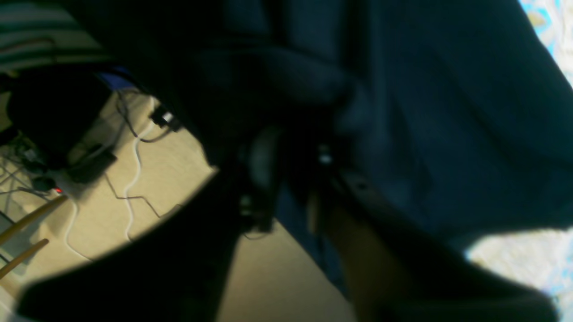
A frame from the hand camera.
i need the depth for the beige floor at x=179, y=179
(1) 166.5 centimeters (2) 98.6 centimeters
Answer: (2)
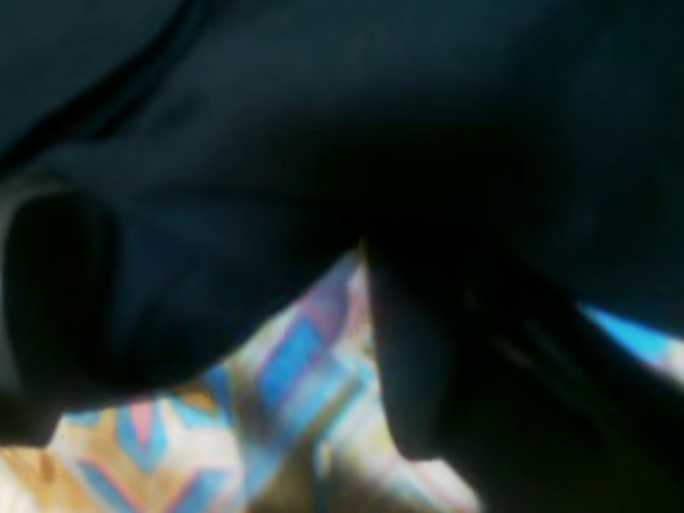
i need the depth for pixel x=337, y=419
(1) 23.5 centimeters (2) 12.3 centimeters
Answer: (2)
